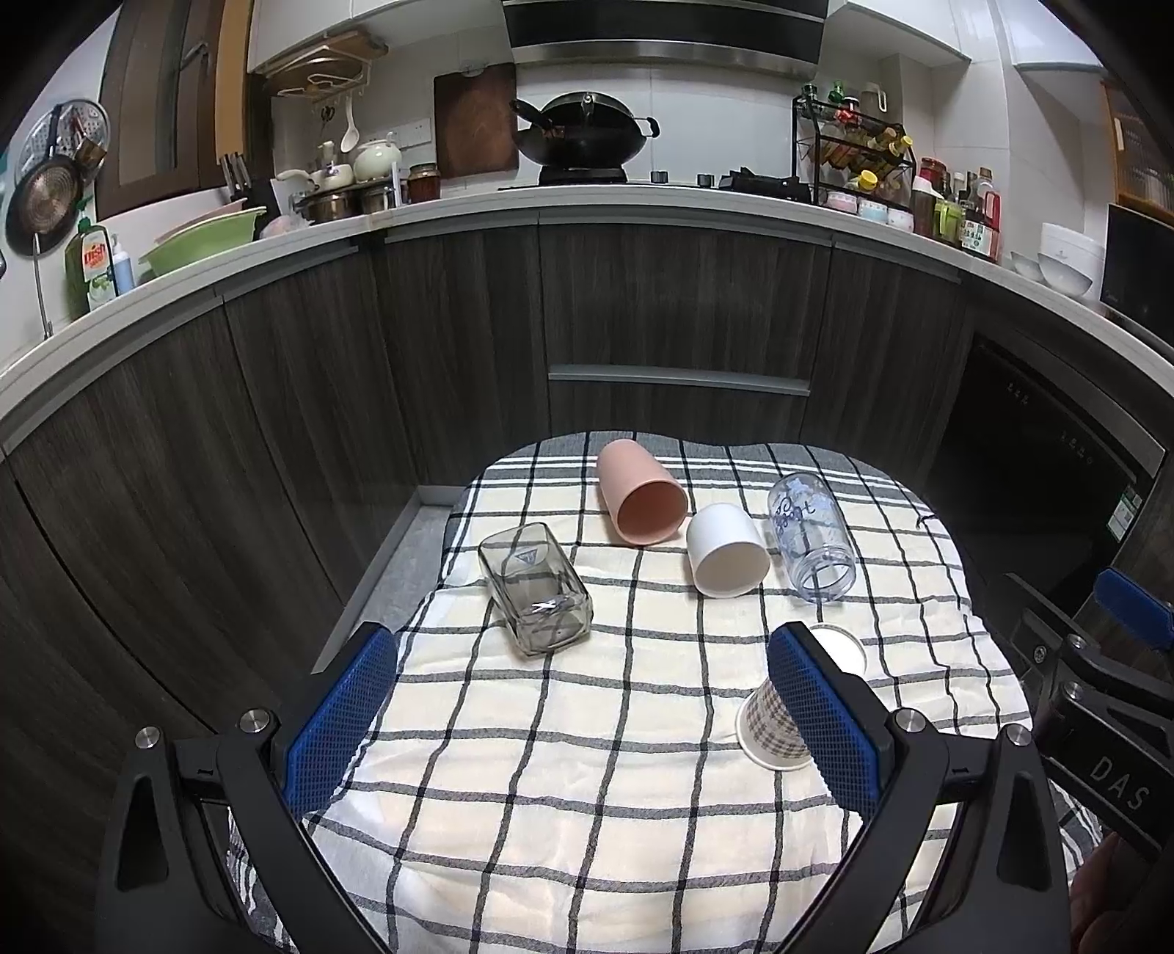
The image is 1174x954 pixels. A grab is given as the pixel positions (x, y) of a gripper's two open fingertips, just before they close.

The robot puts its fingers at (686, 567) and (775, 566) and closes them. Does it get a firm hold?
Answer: Yes

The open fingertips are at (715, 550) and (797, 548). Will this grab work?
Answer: No

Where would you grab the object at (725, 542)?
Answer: [[679, 535], [776, 559]]

